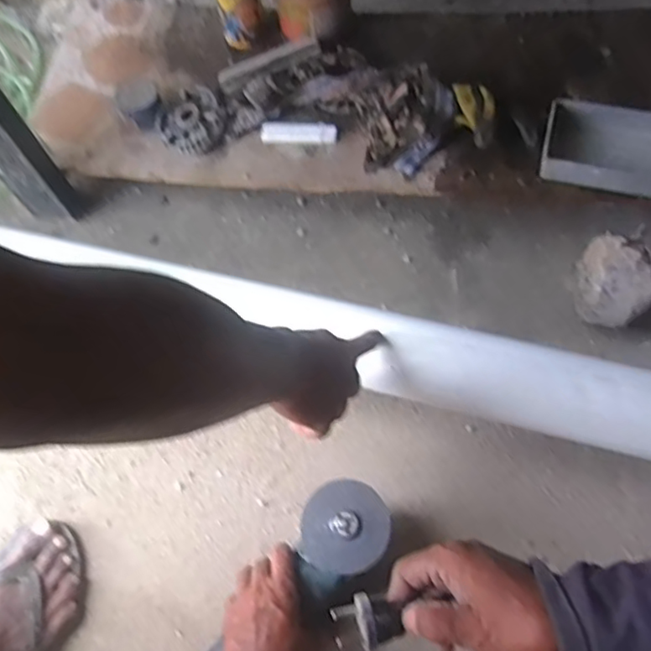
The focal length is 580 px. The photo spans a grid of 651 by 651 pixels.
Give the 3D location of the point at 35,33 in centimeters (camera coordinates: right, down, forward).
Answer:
(-53.5, -53.9, 106.3)

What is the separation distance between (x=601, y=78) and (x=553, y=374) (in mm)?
497

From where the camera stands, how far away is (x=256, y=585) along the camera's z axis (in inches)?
23.07

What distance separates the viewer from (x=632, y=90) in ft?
2.607

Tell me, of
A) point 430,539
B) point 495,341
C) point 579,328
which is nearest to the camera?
point 495,341

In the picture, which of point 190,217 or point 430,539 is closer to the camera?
point 430,539

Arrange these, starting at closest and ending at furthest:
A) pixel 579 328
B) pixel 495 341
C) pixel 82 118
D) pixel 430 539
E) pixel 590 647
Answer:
pixel 590 647 → pixel 495 341 → pixel 430 539 → pixel 579 328 → pixel 82 118

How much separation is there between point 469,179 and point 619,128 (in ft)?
0.683

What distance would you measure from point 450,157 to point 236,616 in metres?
0.609

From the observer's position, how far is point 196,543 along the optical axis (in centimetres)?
68.3

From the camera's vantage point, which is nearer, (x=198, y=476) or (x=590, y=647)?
(x=590, y=647)

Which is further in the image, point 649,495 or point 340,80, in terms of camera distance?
point 340,80

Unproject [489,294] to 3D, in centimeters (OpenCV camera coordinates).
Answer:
(23.1, -4.4, 81.1)

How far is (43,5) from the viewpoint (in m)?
1.109

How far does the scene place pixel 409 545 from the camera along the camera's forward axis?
676 millimetres

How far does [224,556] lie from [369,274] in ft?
1.385

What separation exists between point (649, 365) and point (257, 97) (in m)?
0.641

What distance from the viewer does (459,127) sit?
772mm

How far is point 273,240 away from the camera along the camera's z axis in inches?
33.83

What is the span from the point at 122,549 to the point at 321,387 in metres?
0.374

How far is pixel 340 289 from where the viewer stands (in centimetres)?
82.6

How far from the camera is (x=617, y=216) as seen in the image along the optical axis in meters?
0.835

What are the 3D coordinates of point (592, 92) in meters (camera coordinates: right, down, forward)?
(0.377, -0.329, 0.814)
